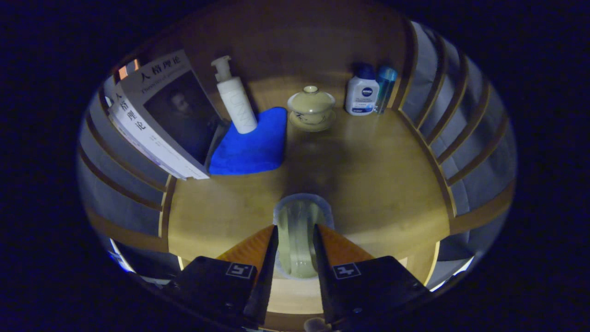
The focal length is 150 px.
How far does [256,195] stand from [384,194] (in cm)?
18.3

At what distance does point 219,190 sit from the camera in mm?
209

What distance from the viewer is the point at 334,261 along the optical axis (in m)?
0.08

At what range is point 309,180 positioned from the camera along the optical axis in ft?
0.68

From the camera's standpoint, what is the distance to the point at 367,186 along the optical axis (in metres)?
0.19

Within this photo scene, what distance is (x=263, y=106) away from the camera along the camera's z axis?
10.67 inches

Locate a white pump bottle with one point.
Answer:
(235, 98)

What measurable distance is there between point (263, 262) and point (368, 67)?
0.33m

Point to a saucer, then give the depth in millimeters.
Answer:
(311, 128), 248 millimeters

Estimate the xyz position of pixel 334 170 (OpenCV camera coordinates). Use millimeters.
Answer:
(52, 4, 212)

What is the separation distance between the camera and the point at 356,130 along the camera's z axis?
0.816 feet

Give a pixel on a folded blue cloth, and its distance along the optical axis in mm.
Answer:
(250,145), 235 mm

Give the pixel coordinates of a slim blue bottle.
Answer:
(385, 87)

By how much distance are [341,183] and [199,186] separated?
0.23m

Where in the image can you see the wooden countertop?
(377, 174)

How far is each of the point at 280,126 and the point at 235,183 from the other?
133mm

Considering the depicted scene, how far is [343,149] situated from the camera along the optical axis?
230 mm

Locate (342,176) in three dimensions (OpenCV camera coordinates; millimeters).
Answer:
(61, 14, 206)

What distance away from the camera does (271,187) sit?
8.10 inches

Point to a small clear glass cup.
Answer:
(298, 210)
